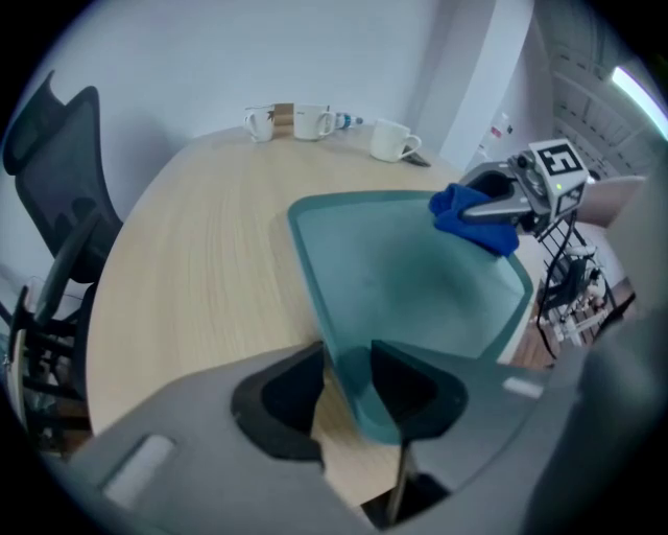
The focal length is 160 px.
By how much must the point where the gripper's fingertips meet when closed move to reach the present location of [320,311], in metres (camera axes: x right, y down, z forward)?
(-0.022, -0.018, 0.006)

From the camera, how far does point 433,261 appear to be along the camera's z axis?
163 mm

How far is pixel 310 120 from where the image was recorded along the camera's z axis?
1.043 feet

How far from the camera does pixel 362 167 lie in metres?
0.290

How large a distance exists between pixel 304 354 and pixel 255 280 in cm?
7.4

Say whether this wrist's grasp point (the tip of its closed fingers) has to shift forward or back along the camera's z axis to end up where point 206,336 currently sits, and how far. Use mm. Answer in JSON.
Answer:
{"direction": "back", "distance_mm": 19}

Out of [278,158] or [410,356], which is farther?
[278,158]

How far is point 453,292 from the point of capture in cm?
14.8

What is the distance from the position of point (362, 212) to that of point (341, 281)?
0.330 ft

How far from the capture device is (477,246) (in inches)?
7.78

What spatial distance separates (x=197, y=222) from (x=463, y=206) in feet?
1.109

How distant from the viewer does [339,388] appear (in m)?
0.105

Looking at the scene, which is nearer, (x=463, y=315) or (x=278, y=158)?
(x=463, y=315)

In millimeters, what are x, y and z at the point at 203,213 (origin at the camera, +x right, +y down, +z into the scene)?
(-175, -67, 160)

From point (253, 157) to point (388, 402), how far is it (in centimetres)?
42.7

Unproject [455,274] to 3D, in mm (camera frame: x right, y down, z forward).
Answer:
(136, 10, 158)

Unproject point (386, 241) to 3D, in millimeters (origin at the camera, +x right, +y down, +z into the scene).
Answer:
(53, -26, 169)

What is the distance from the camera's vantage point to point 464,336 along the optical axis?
0.128 m

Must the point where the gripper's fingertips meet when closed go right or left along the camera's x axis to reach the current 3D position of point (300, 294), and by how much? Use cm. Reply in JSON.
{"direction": "left", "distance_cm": 3.9}

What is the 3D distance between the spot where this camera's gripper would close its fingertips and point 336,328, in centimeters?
1.2

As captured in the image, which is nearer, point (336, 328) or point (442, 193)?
point (336, 328)

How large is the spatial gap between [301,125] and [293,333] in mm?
482

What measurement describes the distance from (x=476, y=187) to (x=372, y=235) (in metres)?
0.183

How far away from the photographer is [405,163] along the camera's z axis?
364 millimetres

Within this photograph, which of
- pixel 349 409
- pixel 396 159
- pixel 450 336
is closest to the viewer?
pixel 349 409

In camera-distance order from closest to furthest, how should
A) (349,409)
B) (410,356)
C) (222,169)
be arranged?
(410,356) < (349,409) < (222,169)

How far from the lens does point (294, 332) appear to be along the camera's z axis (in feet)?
0.347
